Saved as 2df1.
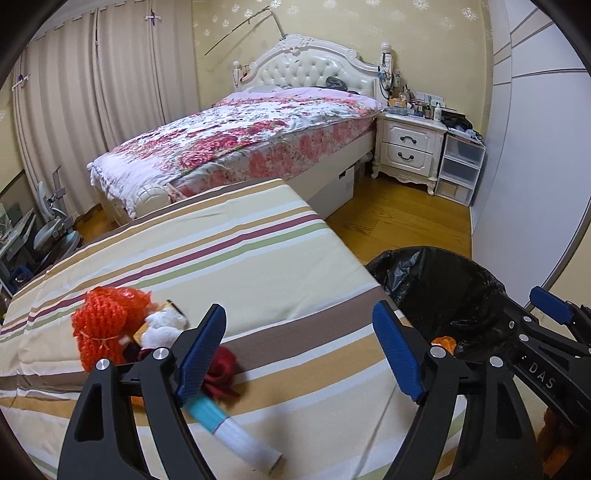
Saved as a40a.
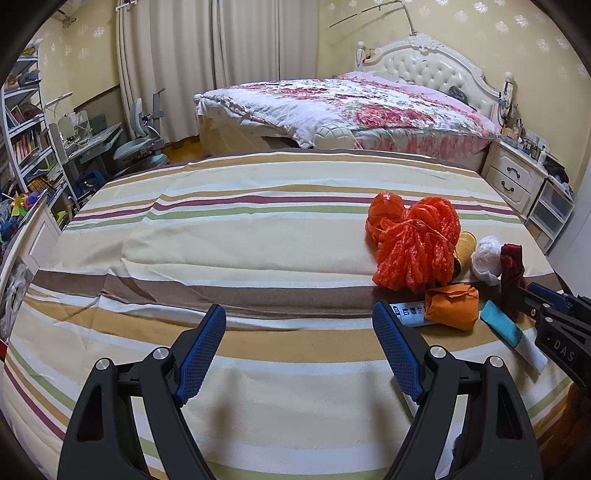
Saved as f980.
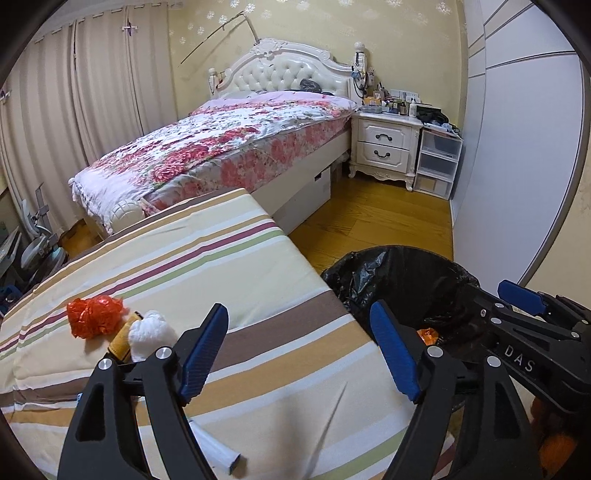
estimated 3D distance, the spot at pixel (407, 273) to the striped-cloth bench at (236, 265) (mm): 269
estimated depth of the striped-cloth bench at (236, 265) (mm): 238
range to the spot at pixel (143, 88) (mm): 1768
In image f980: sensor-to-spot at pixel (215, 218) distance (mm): 311
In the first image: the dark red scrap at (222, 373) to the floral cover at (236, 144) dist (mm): 668
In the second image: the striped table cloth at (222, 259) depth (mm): 192
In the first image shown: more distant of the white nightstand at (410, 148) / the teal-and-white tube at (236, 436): white nightstand
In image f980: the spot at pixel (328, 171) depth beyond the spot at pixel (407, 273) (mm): 1077
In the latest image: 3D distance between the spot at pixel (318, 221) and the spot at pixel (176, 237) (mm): 1130
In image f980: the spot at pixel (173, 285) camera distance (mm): 222
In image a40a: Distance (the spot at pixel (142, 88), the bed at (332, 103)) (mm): 2310
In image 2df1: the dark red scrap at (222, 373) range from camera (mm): 131
